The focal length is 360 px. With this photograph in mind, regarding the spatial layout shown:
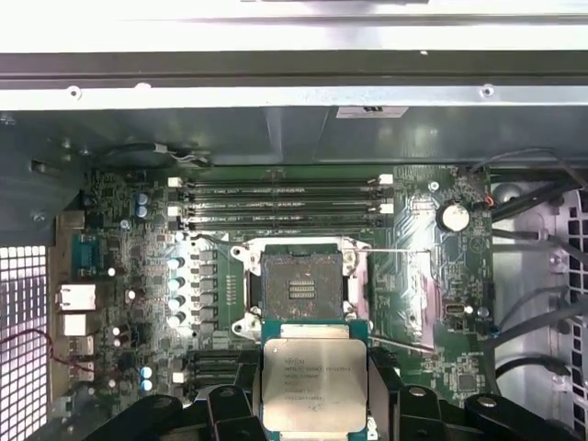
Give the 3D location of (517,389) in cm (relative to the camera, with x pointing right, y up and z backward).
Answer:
(17.6, -12.9, -28.2)

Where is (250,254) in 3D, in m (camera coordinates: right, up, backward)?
(-0.032, -0.021, -0.264)

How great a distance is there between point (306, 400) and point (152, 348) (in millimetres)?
164

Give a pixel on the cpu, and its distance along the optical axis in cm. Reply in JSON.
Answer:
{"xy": [314, 386], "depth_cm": 14.6}

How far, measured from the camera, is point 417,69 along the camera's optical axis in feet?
0.395

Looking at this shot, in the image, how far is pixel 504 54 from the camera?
0.121 meters

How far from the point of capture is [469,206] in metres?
0.272

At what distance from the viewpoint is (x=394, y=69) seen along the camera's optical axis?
0.120 metres

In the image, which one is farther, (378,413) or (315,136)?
(315,136)

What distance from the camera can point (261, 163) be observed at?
10.52 inches

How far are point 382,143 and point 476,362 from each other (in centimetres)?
18.1

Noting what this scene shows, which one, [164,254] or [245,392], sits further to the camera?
[164,254]

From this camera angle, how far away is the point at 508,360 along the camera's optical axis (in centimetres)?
28.2

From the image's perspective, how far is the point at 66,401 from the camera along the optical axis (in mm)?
239

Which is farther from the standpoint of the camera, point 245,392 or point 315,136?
point 315,136

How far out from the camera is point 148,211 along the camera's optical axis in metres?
0.268

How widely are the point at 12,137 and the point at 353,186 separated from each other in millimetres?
201

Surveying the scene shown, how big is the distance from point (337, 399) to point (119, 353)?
0.617 ft

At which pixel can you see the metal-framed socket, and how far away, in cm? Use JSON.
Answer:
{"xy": [305, 288], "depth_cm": 26.6}
